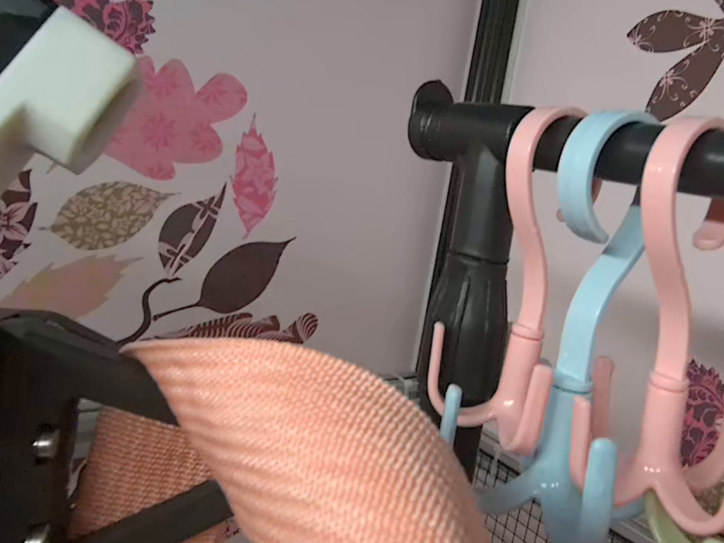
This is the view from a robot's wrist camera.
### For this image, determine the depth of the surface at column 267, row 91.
56 cm.

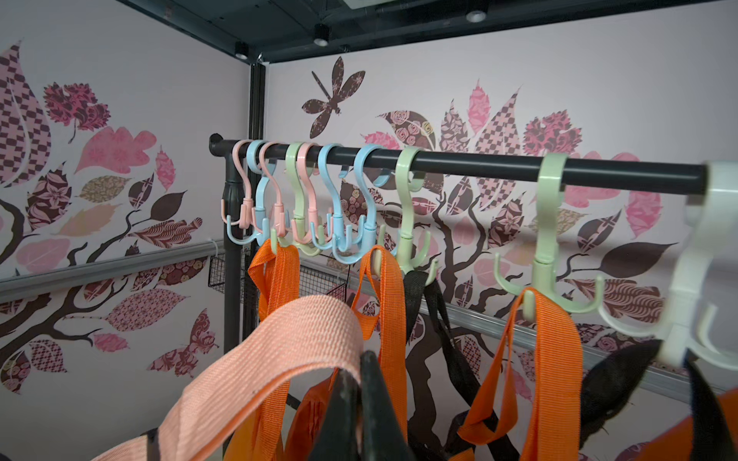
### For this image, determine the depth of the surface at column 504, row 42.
48 cm.

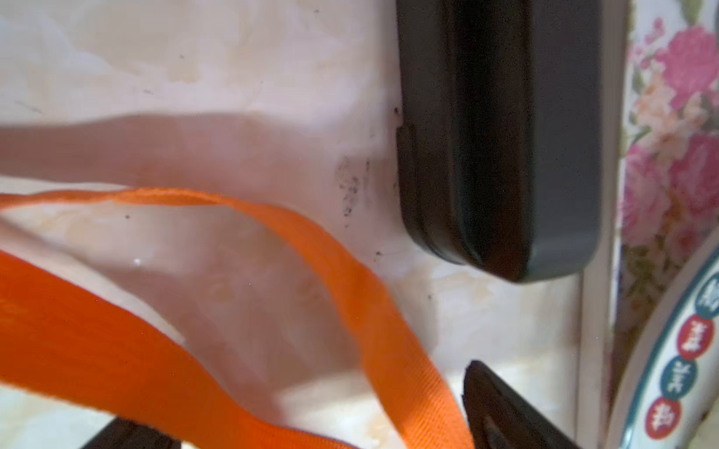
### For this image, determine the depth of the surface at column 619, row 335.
13 cm.

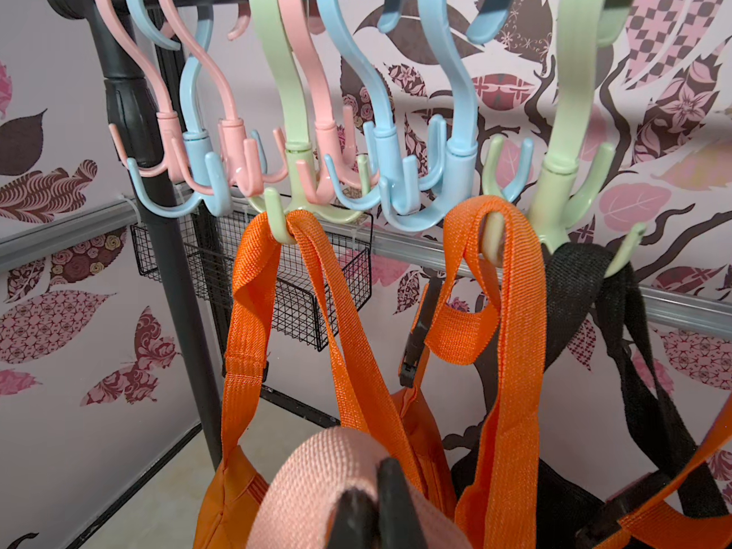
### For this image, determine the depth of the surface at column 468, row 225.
17 cm.

